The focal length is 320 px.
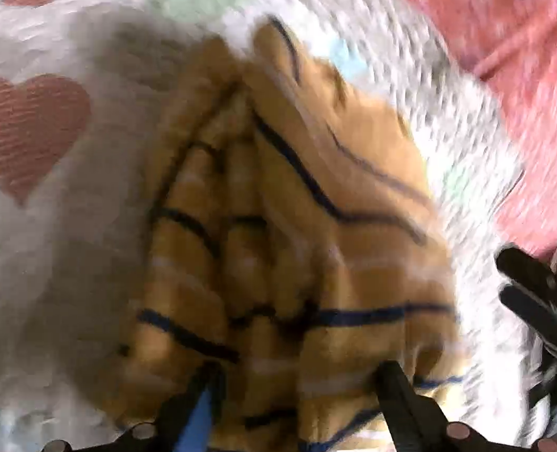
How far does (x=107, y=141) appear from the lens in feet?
0.586

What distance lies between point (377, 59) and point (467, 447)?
0.371 metres

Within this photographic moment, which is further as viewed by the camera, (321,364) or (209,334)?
(209,334)

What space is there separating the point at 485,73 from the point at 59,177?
0.451m

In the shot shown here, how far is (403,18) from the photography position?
0.287 m

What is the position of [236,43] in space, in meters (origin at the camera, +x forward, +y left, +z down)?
(0.261, 0.040, -0.168)

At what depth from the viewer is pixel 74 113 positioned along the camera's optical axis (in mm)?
168

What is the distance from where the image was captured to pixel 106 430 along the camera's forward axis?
0.356 feet

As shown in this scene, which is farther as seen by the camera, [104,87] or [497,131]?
[497,131]

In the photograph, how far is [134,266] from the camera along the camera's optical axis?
0.157m

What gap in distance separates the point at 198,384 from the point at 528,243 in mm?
863

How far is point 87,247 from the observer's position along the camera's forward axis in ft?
0.474

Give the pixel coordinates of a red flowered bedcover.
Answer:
(540, 35)

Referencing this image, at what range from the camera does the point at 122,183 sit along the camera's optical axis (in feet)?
0.570

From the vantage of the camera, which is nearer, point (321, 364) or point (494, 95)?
point (321, 364)

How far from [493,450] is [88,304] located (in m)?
0.166

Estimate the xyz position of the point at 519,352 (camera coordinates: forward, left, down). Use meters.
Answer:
(0.572, -0.578, 0.279)

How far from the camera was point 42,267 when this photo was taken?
0.124 meters
